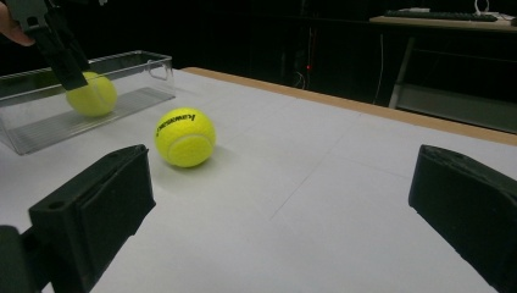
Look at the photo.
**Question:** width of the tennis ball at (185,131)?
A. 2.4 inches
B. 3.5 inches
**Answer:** A

